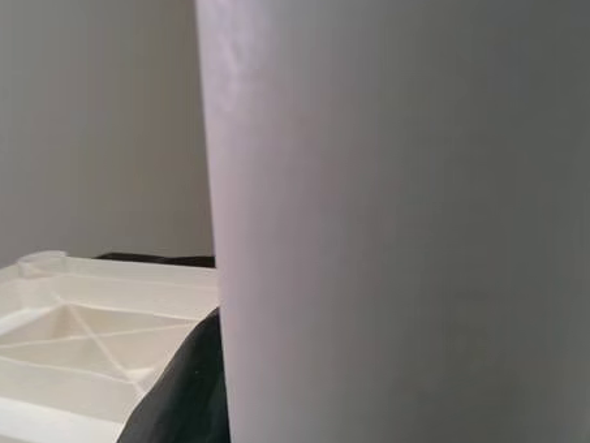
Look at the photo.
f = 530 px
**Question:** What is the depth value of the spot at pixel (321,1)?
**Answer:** 0.045 m

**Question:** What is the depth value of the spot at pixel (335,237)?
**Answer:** 0.050 m

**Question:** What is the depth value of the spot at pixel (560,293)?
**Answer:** 0.050 m

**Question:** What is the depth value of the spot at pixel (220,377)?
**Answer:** 0.066 m

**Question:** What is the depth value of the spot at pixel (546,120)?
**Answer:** 0.044 m

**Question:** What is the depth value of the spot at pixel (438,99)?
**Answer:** 0.044 m

